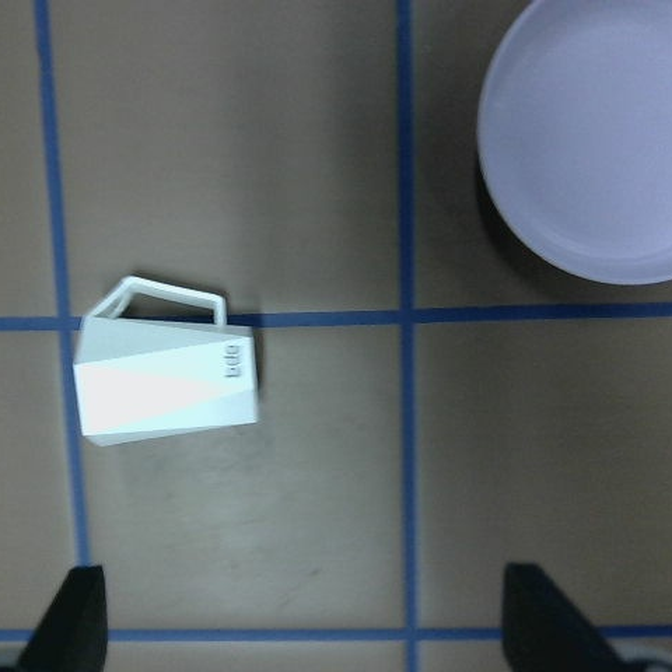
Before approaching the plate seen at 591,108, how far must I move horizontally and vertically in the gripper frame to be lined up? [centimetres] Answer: It's 20.4 cm to the right and 17.8 cm up.
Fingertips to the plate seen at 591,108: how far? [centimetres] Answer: That's about 38.8 cm.
